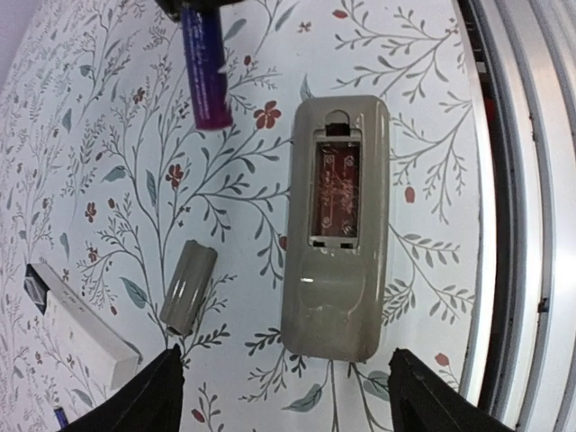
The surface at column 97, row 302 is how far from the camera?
20.9 centimetres
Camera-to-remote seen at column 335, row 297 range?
13.2 centimetres
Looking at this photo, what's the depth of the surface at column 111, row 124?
22.8 centimetres
